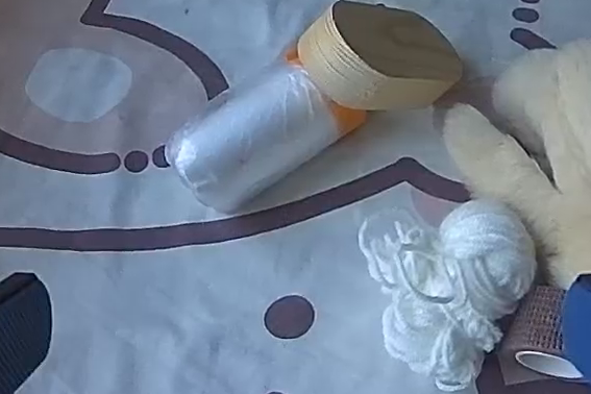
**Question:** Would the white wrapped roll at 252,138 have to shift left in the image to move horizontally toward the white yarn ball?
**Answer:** No.

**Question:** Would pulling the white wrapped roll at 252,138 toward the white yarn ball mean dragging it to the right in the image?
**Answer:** Yes.

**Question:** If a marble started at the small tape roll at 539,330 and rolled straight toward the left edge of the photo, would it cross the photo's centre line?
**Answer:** Yes.

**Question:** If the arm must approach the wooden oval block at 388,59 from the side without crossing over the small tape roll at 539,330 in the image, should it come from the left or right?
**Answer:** Left.

